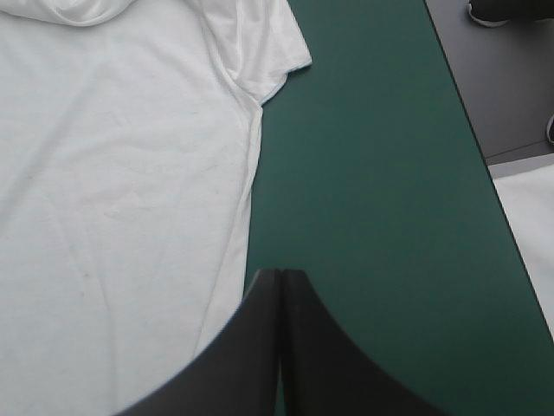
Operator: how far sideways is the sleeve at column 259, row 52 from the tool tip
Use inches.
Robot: Something like 0.7in to the left.
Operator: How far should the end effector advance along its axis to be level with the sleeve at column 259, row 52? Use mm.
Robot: About 307mm along the axis.
